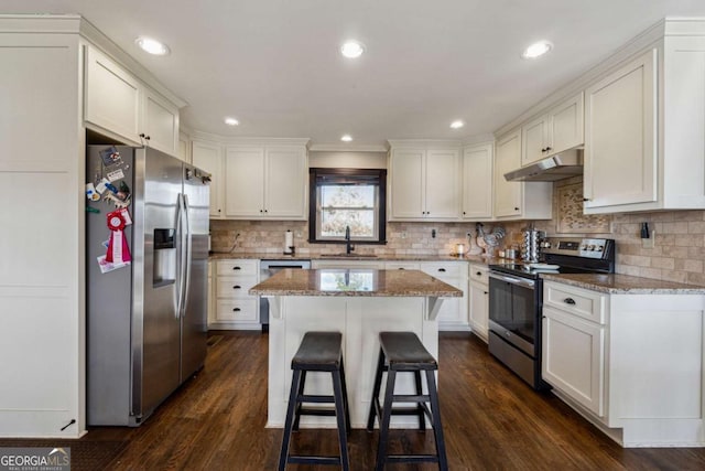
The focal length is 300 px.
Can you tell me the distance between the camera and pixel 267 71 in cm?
226

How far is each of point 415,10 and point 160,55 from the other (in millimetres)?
1761

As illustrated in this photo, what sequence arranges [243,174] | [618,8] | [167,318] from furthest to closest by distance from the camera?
[243,174] > [167,318] > [618,8]

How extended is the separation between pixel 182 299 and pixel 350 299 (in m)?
1.35

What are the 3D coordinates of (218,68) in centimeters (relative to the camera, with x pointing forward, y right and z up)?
(224, -101, 126)

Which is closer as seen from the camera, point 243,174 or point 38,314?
point 38,314

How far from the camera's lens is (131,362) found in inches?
73.4

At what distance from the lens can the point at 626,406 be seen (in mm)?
1762

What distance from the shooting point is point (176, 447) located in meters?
1.72

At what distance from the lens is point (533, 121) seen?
2.95 metres

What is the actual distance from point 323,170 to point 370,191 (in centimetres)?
76

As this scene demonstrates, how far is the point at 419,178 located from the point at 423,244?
0.96m

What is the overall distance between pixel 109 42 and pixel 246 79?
0.86 metres

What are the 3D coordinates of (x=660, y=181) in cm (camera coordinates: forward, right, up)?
(179, 186, 33)

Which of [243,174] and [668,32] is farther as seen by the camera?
[243,174]

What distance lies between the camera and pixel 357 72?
2.26 meters

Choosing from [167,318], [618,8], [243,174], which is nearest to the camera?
[618,8]

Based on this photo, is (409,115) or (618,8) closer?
(618,8)

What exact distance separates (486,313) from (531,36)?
2580 millimetres

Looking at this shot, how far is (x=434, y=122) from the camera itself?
3330 millimetres

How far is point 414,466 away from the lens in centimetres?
160

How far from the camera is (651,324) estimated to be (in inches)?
68.9

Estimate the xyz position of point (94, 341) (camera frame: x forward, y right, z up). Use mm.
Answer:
(1844, -1605, -657)
